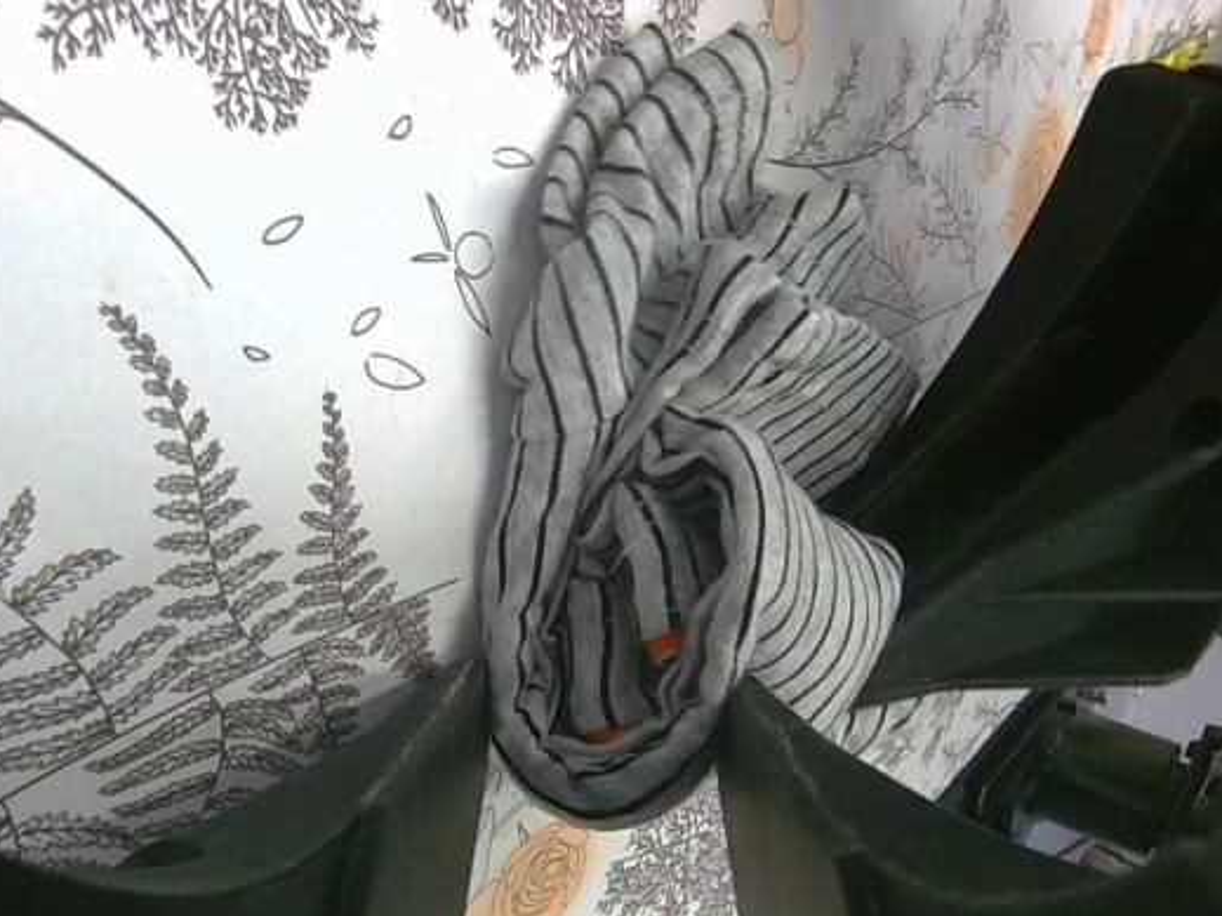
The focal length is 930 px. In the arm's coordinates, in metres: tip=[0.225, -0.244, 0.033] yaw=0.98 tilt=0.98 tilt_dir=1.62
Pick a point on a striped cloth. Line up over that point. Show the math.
Striped cloth: at (700, 389)
Where the gripper would land: (596, 685)
Gap right in the picture ≈ 0.023 m
Gap up in the picture ≈ 0.045 m
Picture right, in the arm's axes = (cos(yaw), sin(yaw)) = (cos(0.98), sin(0.98)) = (0.557, 0.830)
Picture up, in the arm's axes = (-sin(yaw), cos(yaw)) = (-0.830, 0.557)
Move = gap right * picture right + gap up * picture up = 0.023 * (0.557, 0.830) + 0.045 * (-0.830, 0.557) = (-0.025, 0.044) m
New position = tip + move = (0.225, -0.244) + (-0.025, 0.044) = (0.200, -0.200) m
Distance to move = sqrt((-0.025)^2 + 0.044^2) = 0.051 m
Lined up to begin with (within 0.02 m)? 0.051 >= 0.02, so no
